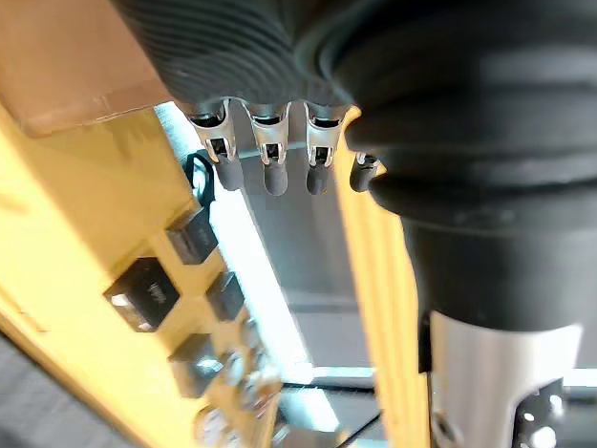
sensor-to-point (506,374) distance: 5.6 centimeters
shallower of point (194,362) and point (17,264): point (17,264)
point (73,87) range from camera: 31.9 centimeters
which farther point (210,42) or point (202,99): point (202,99)
point (205,60) depth estimate: 7.8 centimeters
point (205,60) → point (506,374) length: 10.1 centimeters
